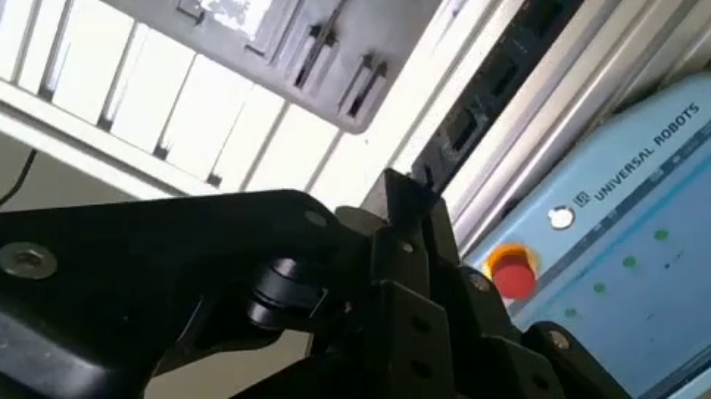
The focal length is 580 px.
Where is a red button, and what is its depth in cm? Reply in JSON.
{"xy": [513, 274], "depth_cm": 38.2}
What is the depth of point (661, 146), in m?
0.358
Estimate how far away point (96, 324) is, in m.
0.069
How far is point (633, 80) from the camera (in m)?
0.371
